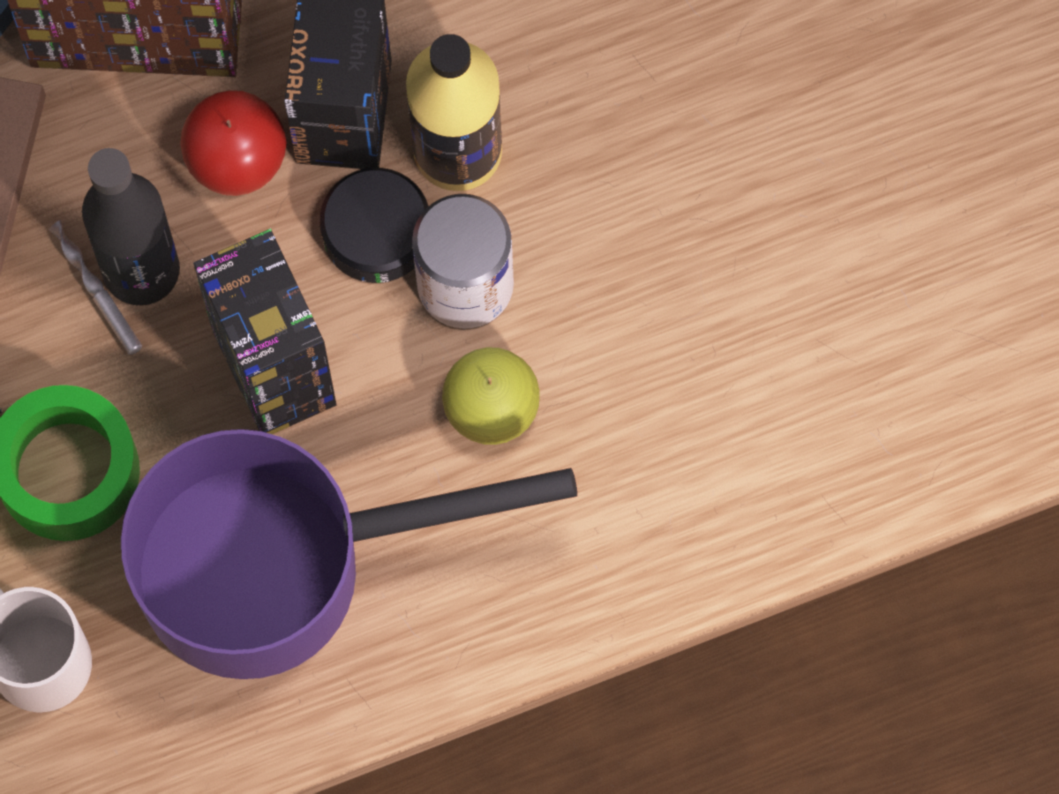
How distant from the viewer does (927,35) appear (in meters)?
3.232

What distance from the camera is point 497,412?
3.083 m

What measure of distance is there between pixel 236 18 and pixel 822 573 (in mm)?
628

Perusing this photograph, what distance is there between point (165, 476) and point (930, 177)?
63.8cm

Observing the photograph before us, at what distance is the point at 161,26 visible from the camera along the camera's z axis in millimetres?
3131

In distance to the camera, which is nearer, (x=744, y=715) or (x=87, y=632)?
(x=87, y=632)

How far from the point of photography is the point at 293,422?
3140 mm

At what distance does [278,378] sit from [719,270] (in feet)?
1.227

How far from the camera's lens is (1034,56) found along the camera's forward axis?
322.6 centimetres

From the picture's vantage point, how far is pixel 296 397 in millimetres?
3087

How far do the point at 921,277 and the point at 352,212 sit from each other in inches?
17.34

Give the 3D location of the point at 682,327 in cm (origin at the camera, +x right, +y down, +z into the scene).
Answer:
(11.7, -5.3, 316.6)

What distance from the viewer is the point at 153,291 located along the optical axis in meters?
3.151

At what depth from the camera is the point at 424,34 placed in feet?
10.620

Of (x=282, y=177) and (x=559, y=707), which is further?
(x=559, y=707)

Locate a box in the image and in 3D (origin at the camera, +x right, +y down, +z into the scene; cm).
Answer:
[338, 82], at (-14.2, -23.5, 307.7)

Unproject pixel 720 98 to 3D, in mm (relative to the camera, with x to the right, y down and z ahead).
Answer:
(149, -233, 3219)
